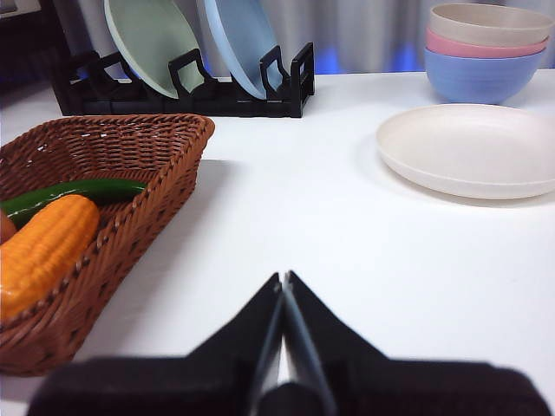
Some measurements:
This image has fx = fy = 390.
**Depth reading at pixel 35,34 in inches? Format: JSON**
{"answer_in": 30.1}

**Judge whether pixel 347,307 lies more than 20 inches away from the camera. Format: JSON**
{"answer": false}

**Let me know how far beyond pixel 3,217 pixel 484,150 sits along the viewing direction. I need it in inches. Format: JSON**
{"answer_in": 5.8}

